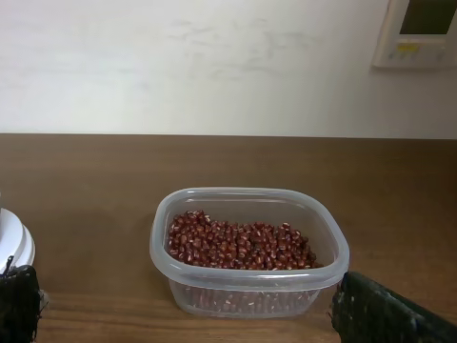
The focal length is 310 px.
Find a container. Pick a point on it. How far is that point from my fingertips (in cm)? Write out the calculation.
Where the fingertips would meet: at (190, 284), depth ≈ 9.5 cm
Container: at (230, 293), depth ≈ 24.0 cm
Forward = object depth − fingertip depth = 24.0 − 9.5 = 14.5 cm
Right of the fingertips ≈ 3.1 cm
Down from the fingertips ≈ 6.1 cm
Distance = √(forward² + right² + down²) = √(14.5² + 3.1² + 6.1²) = 16.0 cm
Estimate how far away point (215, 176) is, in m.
0.489
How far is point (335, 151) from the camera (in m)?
0.574
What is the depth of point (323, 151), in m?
0.578
